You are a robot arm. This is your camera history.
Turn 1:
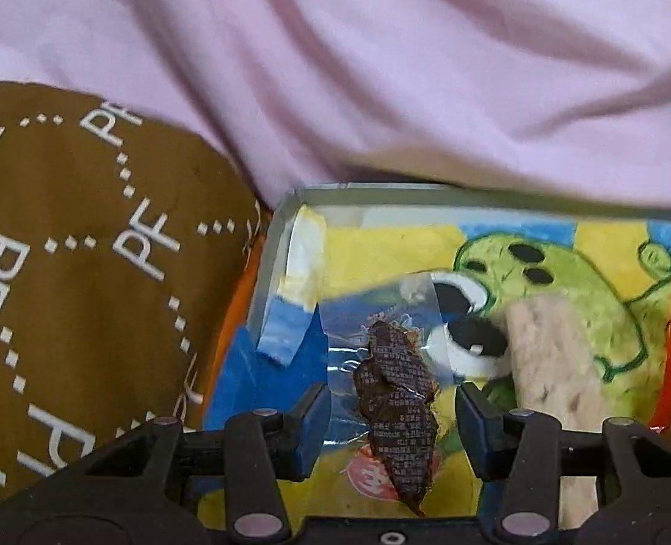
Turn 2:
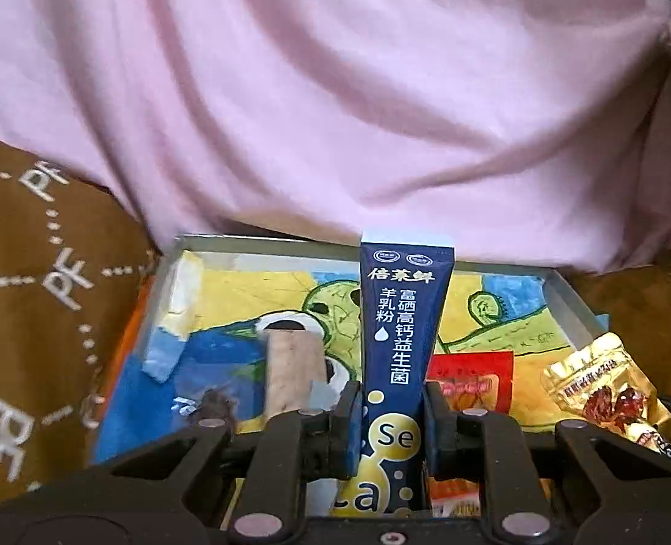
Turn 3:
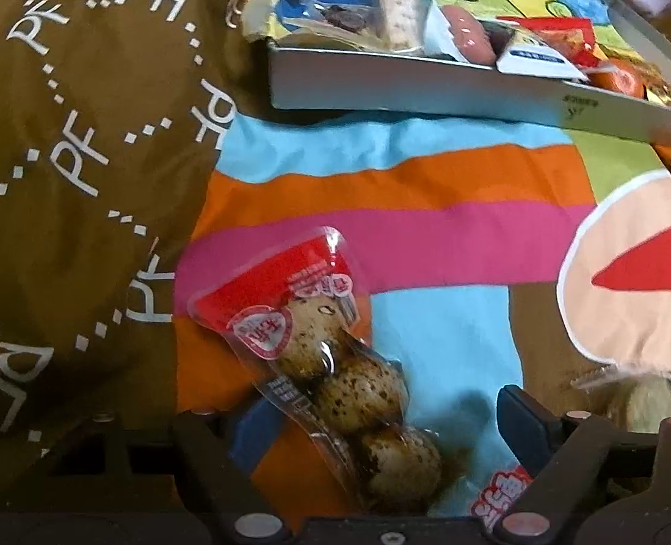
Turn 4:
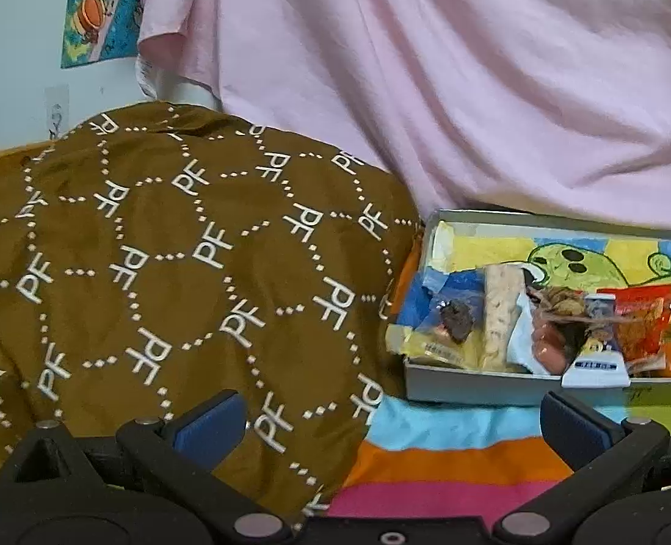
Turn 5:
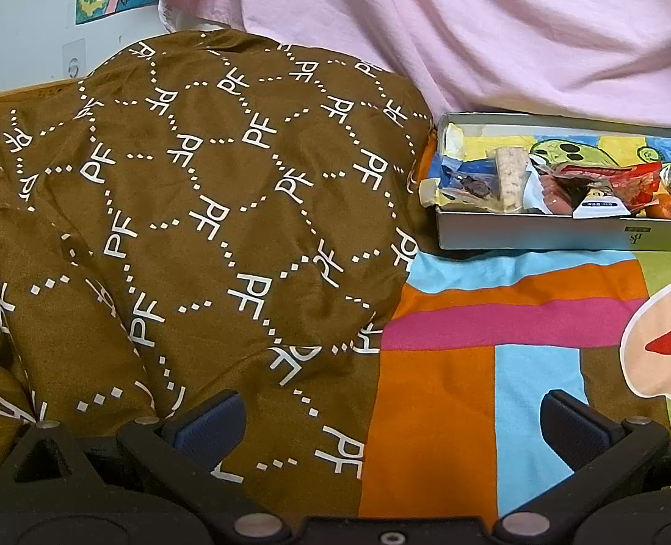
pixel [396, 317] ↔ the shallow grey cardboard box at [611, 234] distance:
18.6 centimetres
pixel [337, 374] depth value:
26.7 centimetres
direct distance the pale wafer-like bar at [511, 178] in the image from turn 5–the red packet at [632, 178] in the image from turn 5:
13.1 centimetres
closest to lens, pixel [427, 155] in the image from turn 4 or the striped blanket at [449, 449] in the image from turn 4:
the striped blanket at [449, 449] in the image from turn 4
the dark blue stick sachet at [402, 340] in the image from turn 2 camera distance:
13.5 centimetres
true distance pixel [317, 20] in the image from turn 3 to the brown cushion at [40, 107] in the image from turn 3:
14.9 centimetres
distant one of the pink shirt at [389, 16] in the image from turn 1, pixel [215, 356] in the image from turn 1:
the pink shirt at [389, 16] in the image from turn 1
